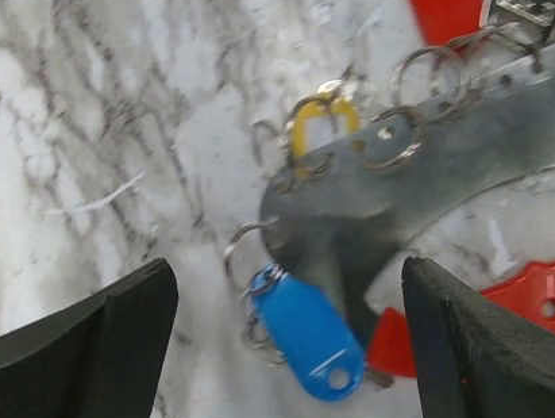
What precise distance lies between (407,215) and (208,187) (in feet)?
0.223

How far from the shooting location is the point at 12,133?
0.200 meters

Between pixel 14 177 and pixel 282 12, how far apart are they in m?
0.115

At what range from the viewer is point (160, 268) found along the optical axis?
13.7 cm

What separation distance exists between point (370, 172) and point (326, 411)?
0.081 metres

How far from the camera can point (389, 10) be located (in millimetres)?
171

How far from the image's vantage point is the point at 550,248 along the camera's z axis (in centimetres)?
16.1

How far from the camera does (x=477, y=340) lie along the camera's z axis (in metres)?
0.085

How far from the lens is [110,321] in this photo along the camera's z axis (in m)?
0.102

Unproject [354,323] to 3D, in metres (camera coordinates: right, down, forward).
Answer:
(0.025, 0.038, 0.172)

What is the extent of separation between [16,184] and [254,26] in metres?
0.104

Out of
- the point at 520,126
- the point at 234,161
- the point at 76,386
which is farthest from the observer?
the point at 234,161

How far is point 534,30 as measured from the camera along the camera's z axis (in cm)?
16.1

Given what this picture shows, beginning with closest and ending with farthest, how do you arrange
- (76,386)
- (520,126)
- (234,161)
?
(76,386) < (520,126) < (234,161)

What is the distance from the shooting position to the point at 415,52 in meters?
0.168

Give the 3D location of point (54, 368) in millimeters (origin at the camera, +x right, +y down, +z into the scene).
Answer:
(-33, 24, 81)

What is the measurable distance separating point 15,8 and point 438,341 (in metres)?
0.188

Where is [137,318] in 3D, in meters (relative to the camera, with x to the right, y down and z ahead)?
(-0.030, 0.024, 0.117)

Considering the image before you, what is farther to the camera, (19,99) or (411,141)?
(19,99)

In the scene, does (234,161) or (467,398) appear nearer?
(467,398)

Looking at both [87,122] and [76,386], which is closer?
[76,386]

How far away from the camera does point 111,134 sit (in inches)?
7.55
